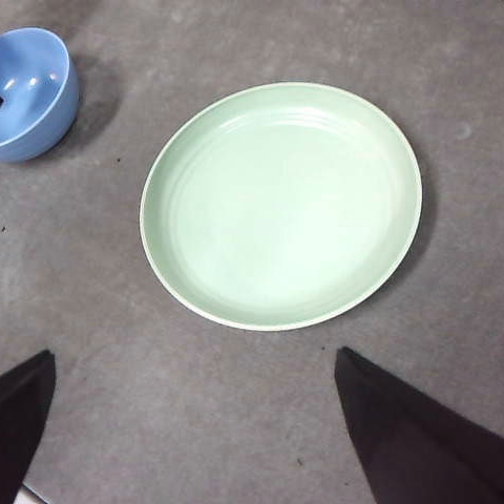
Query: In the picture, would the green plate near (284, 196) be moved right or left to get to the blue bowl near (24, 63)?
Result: Left.
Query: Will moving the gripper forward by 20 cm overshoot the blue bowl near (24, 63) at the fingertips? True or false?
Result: False.
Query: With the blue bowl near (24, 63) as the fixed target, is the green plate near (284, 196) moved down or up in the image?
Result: Up.
